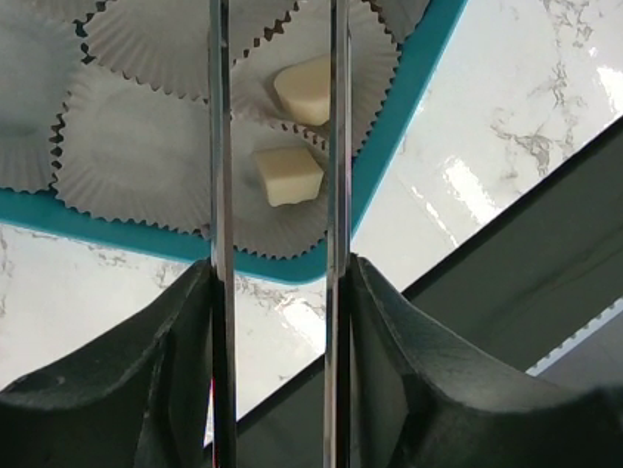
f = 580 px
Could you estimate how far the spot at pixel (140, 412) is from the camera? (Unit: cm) 6.9 centimeters.
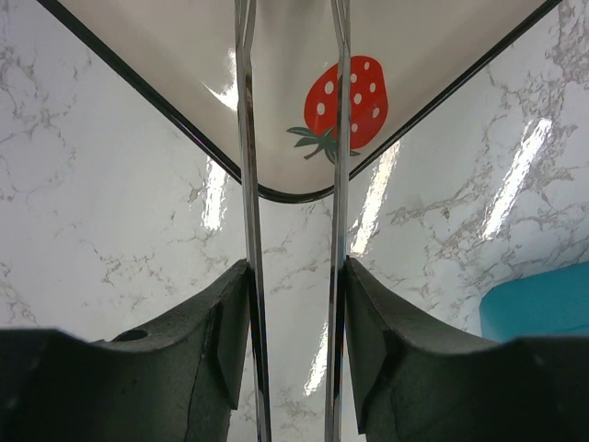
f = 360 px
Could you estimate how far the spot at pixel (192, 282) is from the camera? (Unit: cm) 26.4 centimeters.
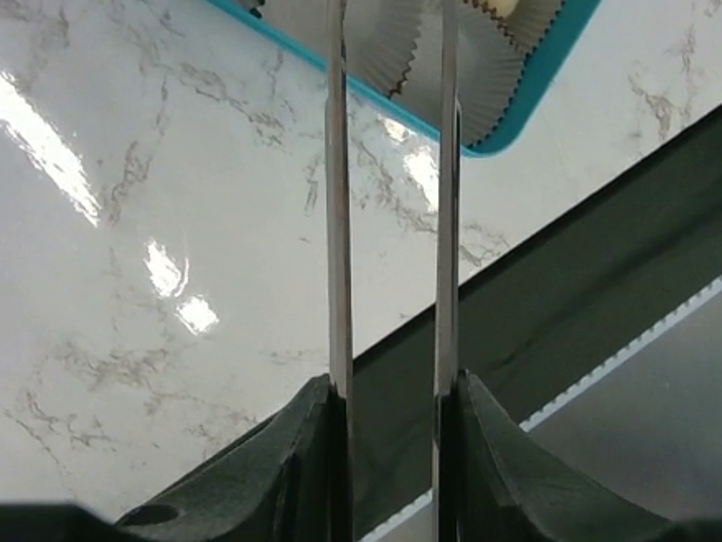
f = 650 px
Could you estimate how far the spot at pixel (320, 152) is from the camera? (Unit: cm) 32.3 centimeters.
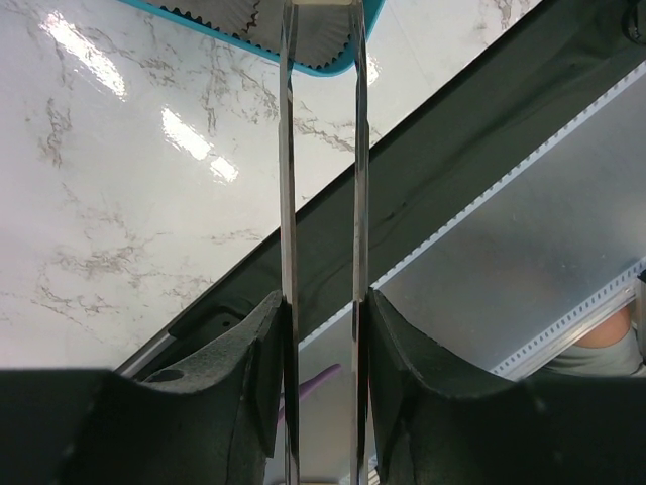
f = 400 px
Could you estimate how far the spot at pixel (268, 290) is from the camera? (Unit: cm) 35.3 centimeters.
